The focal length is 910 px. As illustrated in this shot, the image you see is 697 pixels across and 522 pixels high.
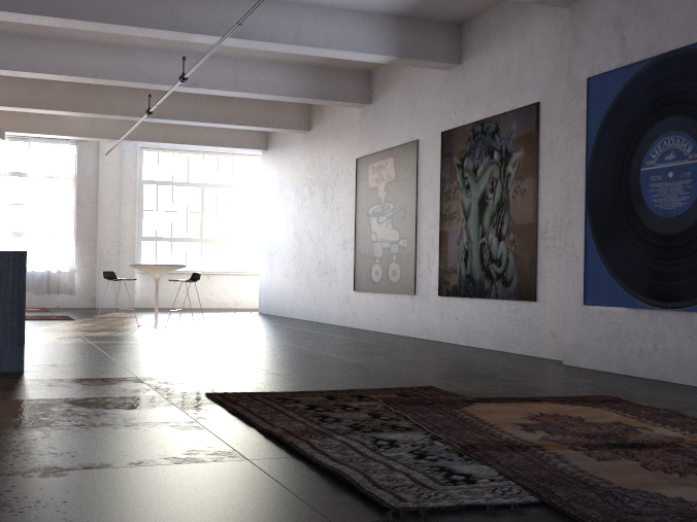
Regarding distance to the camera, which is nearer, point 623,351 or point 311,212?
point 623,351

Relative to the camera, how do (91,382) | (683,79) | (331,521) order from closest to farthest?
(331,521), (91,382), (683,79)

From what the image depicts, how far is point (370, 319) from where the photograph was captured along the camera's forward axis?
45.4 feet

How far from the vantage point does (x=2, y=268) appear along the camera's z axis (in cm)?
722

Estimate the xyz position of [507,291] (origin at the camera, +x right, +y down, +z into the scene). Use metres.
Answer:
(1.77, 0.34, 10.15)

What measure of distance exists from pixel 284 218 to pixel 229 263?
14.6 feet

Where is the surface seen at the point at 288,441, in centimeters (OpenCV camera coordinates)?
(-28, 85, 429)

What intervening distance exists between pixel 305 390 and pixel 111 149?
13616 millimetres

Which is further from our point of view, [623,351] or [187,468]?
[623,351]

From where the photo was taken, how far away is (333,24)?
10.7 m

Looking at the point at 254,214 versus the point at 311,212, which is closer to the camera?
the point at 311,212

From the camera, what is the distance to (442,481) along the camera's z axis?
11.5 ft

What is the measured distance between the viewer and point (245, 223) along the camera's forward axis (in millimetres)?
22326

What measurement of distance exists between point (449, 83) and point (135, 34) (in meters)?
3.92

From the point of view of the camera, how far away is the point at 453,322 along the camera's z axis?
37.2ft

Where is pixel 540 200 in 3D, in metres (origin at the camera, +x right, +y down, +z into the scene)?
(2.02, -0.64, 9.58)

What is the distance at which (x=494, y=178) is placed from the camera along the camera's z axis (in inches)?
413

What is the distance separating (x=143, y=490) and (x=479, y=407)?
264cm

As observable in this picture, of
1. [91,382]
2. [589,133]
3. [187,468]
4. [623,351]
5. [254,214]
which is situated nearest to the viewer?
[187,468]

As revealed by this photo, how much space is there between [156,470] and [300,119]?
44.0 feet

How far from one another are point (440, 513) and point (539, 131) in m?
7.11

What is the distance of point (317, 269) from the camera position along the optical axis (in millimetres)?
16209

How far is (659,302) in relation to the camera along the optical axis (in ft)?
24.5
